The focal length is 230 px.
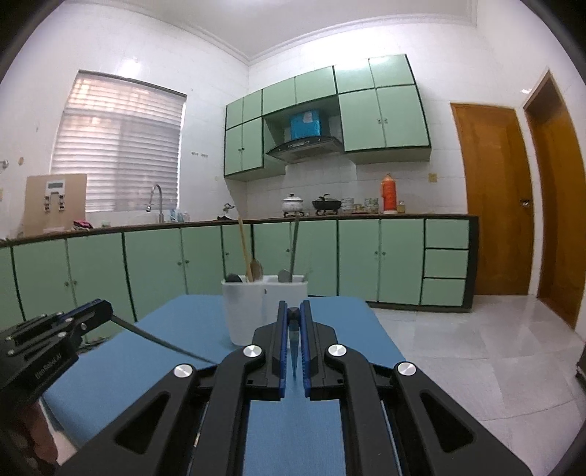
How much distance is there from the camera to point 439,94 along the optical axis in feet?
5.33

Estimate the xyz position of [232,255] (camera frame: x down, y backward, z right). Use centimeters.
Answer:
(5.0, -212.5, -58.4)

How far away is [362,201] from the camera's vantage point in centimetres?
227.2

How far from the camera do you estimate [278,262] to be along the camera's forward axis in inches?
88.34

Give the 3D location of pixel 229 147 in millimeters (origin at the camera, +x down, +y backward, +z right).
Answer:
(-1301, -2564, -808)

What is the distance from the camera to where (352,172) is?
2284 mm

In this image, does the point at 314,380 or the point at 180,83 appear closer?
the point at 314,380

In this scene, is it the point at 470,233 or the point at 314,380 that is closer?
the point at 314,380

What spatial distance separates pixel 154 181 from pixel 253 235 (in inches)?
47.26

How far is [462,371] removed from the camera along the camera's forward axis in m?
0.79

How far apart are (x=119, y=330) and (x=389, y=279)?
2078mm

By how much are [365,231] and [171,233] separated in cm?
151.6

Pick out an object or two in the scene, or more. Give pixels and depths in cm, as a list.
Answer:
- holder [249, 311]: 37.3 cm

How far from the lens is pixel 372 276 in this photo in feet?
5.83

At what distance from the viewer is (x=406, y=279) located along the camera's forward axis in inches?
64.18

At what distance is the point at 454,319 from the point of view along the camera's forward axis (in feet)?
4.40

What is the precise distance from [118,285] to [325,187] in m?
2.22

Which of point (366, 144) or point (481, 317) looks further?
point (366, 144)
